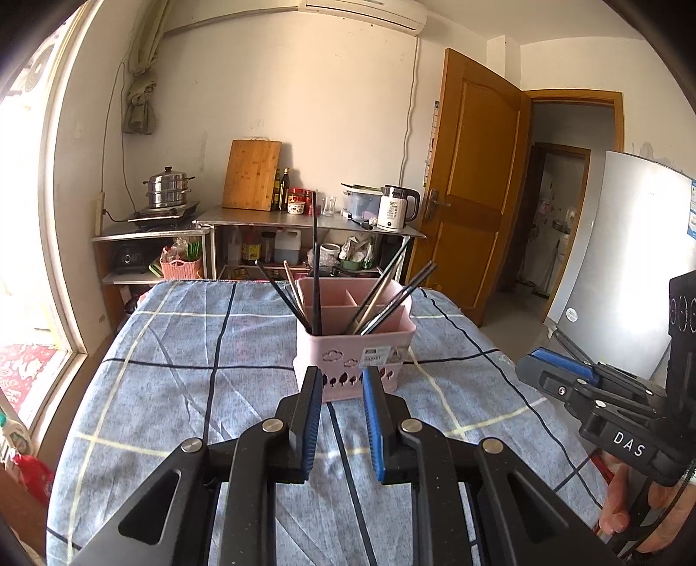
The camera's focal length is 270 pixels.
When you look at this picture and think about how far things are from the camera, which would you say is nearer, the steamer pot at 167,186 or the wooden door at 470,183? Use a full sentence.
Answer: For the steamer pot at 167,186 versus the wooden door at 470,183, closer to the camera is the steamer pot.
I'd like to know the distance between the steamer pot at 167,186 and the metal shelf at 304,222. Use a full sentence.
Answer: The distance separating the steamer pot at 167,186 and the metal shelf at 304,222 is roughly 0.77 meters.
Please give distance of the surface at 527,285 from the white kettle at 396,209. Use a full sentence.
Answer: Measured point to point, the surface at 527,285 and the white kettle at 396,209 are 2.84 meters apart.
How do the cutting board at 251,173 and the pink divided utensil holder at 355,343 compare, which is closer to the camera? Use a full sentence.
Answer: Comparing the cutting board at 251,173 with the pink divided utensil holder at 355,343, the nearer to the camera is the pink divided utensil holder.
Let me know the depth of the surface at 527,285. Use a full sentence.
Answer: Along the camera's viewing axis, the surface at 527,285 is 3.04 meters out.
